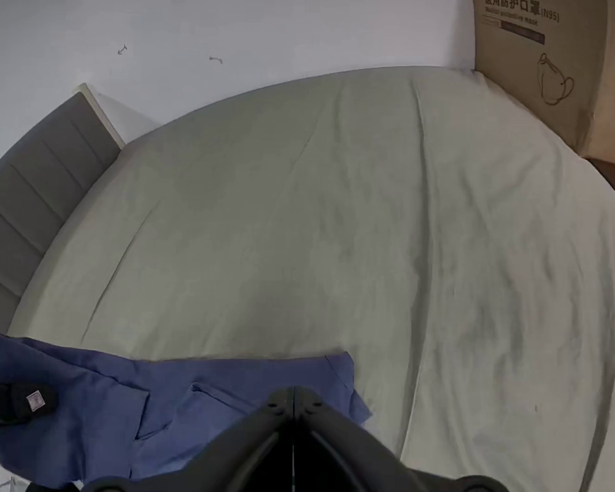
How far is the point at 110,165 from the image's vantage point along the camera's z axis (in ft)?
3.018

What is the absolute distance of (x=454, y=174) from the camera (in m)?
0.348

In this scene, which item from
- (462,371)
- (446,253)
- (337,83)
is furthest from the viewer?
(337,83)

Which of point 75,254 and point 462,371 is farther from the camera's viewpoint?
point 75,254

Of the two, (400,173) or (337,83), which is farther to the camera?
(337,83)

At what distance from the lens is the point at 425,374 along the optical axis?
0.196m

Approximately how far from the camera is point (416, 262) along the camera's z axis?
270 mm

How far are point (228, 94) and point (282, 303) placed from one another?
94.6 cm

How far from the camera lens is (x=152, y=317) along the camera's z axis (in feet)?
0.980

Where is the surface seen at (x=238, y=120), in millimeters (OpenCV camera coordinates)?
(-184, -351, 672)

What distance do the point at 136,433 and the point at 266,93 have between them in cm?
93.0

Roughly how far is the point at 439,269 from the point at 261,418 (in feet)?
0.798

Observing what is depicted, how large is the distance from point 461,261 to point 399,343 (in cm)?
11.6

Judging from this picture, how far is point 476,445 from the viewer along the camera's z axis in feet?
0.476

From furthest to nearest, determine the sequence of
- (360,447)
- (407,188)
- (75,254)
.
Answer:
(75,254) → (407,188) → (360,447)

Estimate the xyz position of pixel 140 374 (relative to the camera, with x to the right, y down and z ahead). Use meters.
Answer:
(-0.196, 0.146, 0.244)

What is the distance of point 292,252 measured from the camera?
31.6 centimetres

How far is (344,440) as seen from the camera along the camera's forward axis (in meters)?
0.060

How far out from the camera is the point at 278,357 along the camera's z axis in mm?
235

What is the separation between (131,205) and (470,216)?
2.154 ft

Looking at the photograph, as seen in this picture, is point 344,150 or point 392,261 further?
point 344,150

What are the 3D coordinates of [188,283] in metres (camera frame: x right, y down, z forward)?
(-0.157, 0.047, 0.322)

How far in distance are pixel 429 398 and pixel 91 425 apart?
0.386 metres
